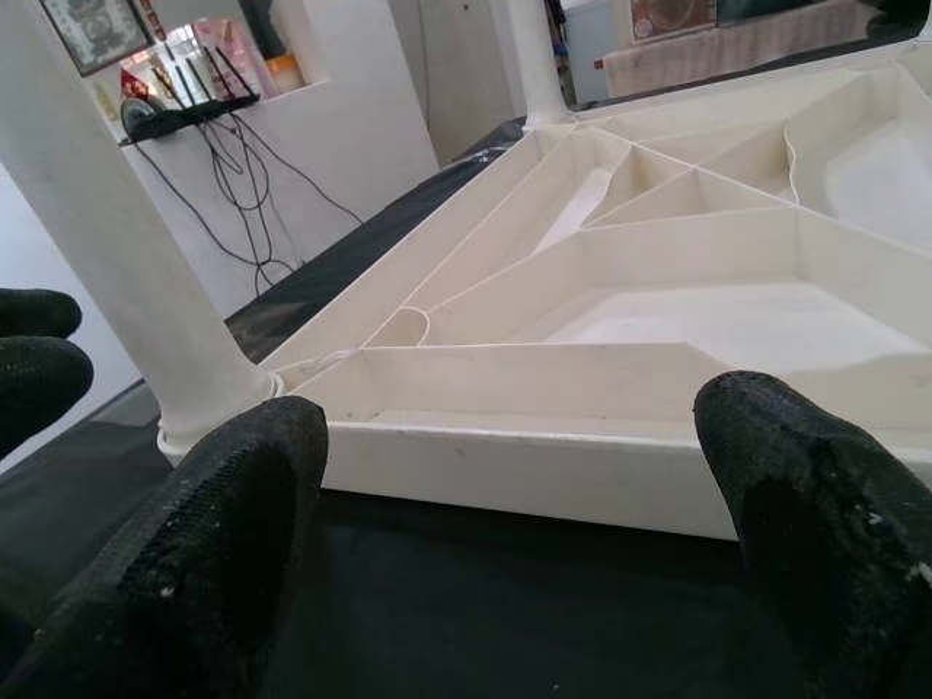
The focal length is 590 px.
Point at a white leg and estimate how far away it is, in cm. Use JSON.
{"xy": [532, 76], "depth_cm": 57.0}
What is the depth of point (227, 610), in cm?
6.4
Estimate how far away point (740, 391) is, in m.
0.09
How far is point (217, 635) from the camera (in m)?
0.06
